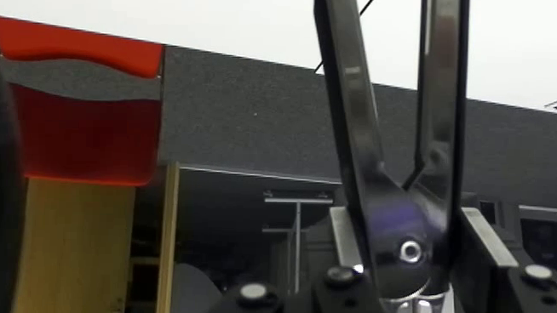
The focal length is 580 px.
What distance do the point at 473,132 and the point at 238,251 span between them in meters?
3.13

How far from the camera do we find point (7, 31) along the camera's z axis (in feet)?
5.14

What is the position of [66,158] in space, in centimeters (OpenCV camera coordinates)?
(-61.9, 0.8, 172.1)

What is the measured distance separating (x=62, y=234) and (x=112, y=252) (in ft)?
1.65

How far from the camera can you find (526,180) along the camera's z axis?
4.25 meters

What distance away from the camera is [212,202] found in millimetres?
4646

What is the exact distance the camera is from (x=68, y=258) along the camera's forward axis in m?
4.03

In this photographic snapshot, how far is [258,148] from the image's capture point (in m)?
3.68

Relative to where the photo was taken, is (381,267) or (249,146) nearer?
(381,267)

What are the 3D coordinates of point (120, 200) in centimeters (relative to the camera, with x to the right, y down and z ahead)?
(-122.5, 34.4, 455.7)

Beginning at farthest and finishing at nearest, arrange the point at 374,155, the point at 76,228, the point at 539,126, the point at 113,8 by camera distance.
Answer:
the point at 76,228 → the point at 539,126 → the point at 113,8 → the point at 374,155

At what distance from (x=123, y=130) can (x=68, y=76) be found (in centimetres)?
116.1

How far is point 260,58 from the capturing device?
3.373ft

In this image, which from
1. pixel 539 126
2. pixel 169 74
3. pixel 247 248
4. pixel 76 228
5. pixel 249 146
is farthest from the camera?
pixel 247 248

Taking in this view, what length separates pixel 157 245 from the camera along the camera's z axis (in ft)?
18.02

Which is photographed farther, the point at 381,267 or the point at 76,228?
the point at 76,228

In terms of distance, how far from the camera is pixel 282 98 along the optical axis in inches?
118.48

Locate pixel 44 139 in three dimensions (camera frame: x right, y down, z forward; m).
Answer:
(-0.682, -0.050, 1.728)

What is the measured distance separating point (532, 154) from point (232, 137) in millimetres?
1922

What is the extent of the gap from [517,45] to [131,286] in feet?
16.13

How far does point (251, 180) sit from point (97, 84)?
1640 millimetres

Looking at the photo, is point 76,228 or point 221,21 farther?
point 76,228

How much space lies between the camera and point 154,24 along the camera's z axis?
937mm
